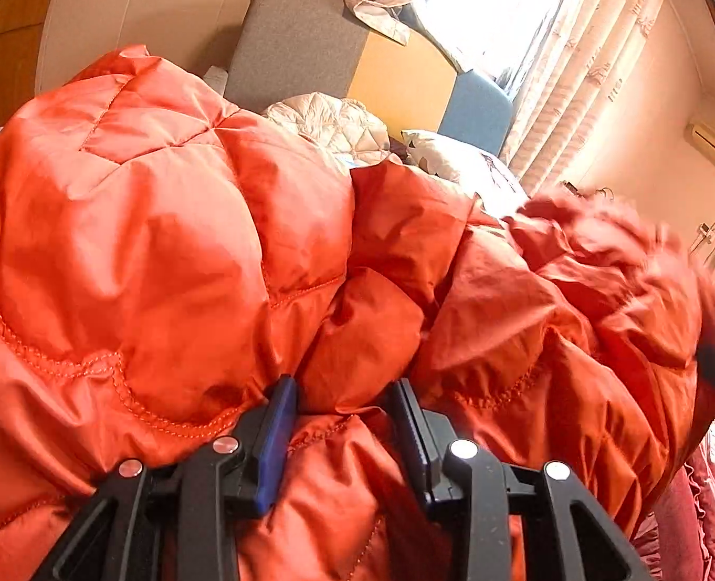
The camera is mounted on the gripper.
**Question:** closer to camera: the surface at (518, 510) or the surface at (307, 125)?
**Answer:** the surface at (518, 510)

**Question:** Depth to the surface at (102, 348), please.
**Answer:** around 7.6 cm

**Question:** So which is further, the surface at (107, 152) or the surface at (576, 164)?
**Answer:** the surface at (576, 164)

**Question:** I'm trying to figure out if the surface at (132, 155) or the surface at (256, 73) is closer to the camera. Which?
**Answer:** the surface at (132, 155)

